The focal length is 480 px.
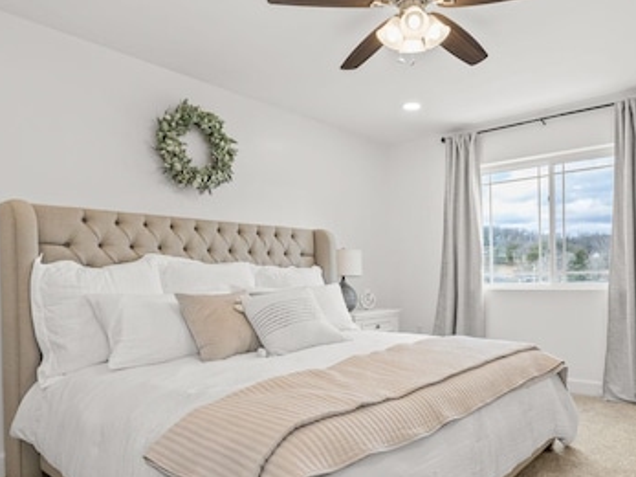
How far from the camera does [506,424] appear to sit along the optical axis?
193cm

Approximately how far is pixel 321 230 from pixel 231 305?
1.75 m

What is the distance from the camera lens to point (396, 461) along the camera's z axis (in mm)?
1405

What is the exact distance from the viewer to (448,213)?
4602 millimetres

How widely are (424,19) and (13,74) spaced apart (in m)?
2.23

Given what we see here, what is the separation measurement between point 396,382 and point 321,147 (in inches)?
125

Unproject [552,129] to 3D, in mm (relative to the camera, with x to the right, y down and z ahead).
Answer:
(2092, -955, 4136)

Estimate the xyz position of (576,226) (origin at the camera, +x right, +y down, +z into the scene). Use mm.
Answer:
(2290, -101, 4006)

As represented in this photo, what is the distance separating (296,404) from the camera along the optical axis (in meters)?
1.47

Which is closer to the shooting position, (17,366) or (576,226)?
(17,366)

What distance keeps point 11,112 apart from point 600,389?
175 inches

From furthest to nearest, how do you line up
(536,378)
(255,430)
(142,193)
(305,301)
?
(142,193), (305,301), (536,378), (255,430)

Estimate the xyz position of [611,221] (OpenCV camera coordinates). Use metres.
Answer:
(2.43, -0.14, 3.71)

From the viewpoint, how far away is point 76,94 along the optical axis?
3143mm

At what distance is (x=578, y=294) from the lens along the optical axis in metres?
3.88

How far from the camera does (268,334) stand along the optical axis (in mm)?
2575

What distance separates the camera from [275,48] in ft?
10.4

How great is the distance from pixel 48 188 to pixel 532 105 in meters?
3.54

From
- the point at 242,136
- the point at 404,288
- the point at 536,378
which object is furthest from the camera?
the point at 404,288

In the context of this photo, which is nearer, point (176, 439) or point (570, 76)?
point (176, 439)

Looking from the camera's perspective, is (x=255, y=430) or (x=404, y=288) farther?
(x=404, y=288)

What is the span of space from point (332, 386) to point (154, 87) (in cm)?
257

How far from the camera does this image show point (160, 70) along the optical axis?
3515 mm
